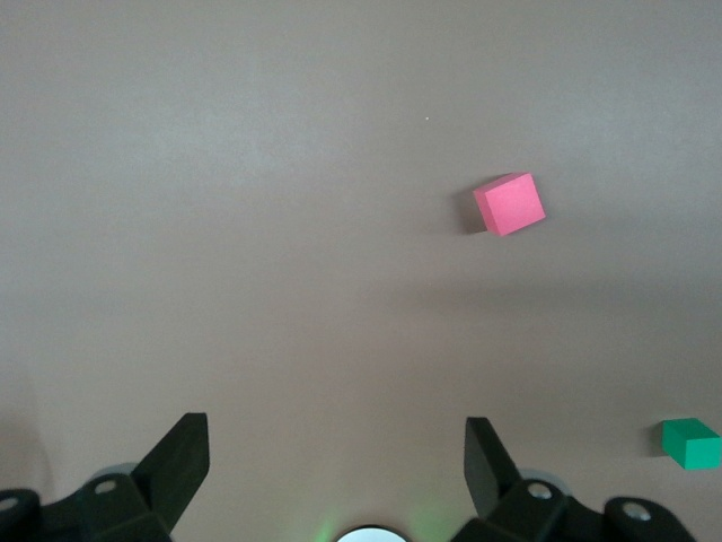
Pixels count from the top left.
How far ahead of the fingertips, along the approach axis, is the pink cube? Roughly 38.1 centimeters.
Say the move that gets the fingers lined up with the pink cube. 18.8 centimeters right and 11.7 centimeters up.
